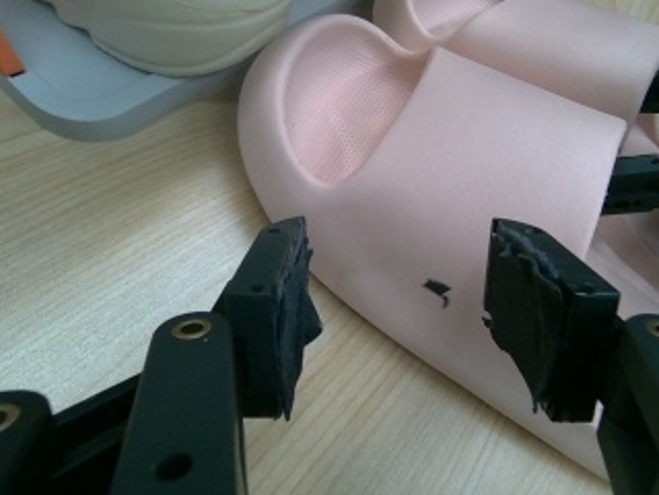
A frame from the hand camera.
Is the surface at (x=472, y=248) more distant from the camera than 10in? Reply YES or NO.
NO.
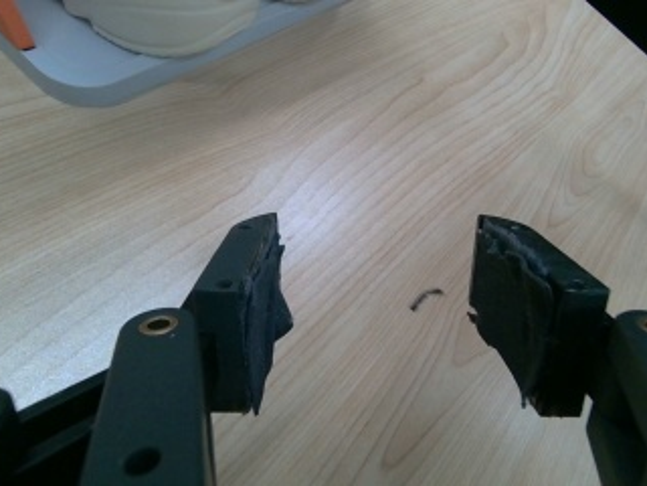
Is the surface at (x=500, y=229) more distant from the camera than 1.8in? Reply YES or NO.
YES.
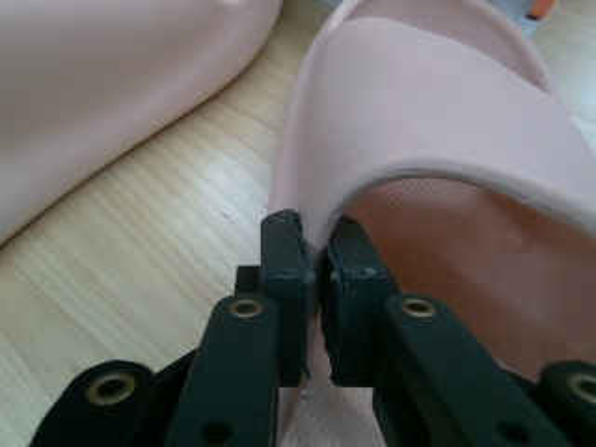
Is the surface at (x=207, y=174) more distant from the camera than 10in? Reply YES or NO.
NO.
